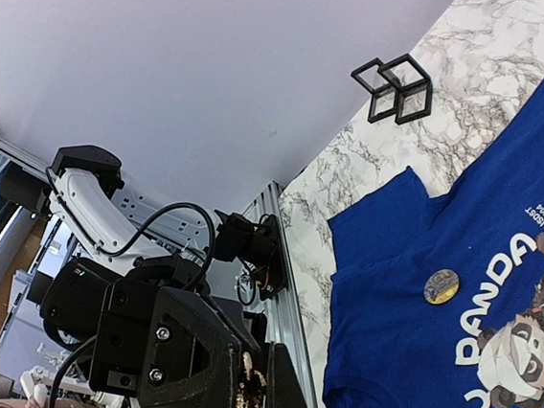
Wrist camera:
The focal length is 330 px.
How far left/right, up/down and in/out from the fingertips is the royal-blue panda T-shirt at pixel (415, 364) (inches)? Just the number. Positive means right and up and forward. (7.4, -7.7, 4.6)
